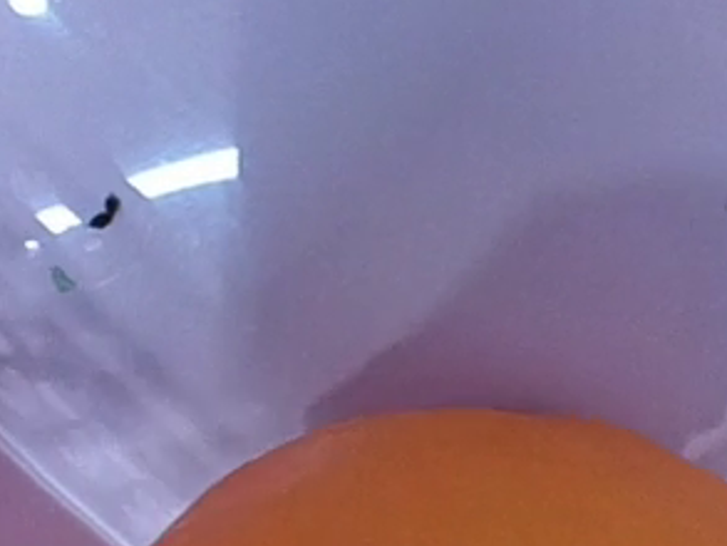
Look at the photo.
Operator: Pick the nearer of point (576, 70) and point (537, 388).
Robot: point (576, 70)
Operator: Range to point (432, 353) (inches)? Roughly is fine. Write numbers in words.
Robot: four inches
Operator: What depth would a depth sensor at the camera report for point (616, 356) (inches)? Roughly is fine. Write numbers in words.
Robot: four inches
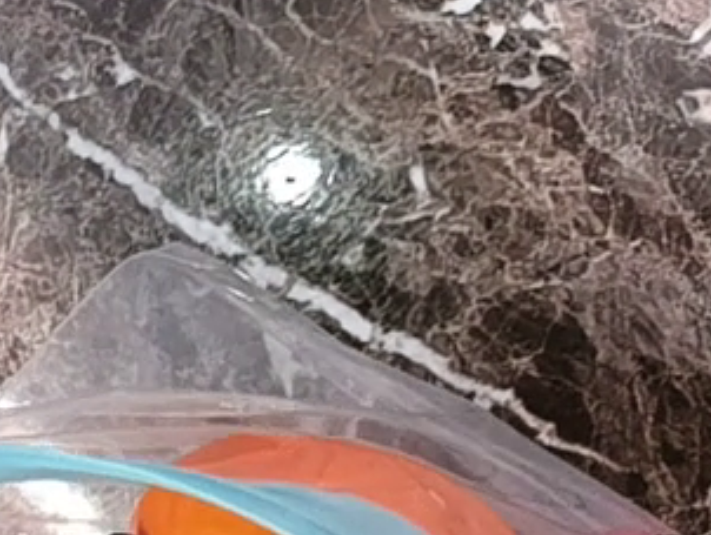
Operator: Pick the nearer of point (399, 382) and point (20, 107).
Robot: point (399, 382)
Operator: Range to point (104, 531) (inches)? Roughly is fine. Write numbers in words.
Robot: eight inches
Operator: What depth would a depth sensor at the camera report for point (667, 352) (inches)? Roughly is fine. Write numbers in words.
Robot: seven inches
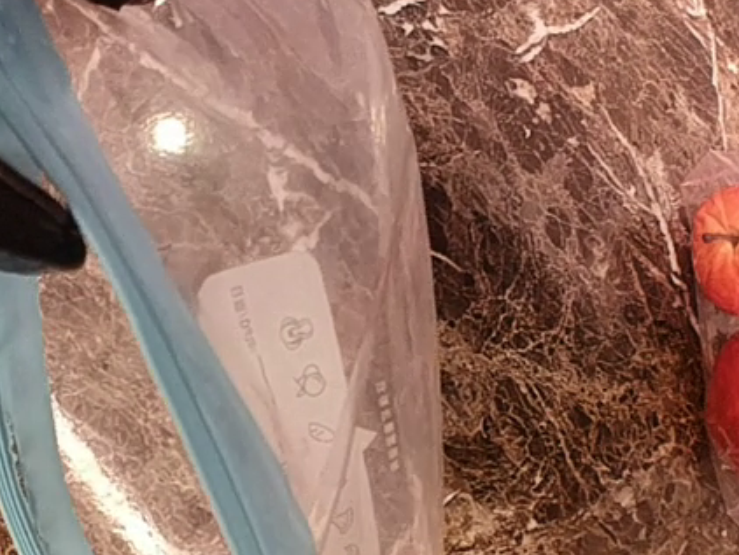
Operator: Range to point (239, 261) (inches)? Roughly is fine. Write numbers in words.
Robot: ten inches
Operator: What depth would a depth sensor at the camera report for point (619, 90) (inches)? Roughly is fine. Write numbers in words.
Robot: twelve inches
